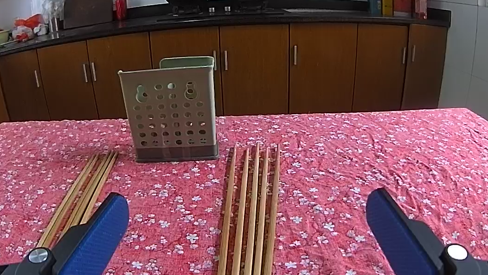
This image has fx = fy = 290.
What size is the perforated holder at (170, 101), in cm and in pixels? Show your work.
Actual size ≈ 15.3 cm
Opposite edges: (165, 58), (170, 160)
Size in pixels = √((170 - 165)² + (160 - 58)²) = 102 px
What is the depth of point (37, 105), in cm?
147.2
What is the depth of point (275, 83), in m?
1.600
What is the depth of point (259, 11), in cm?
163.6
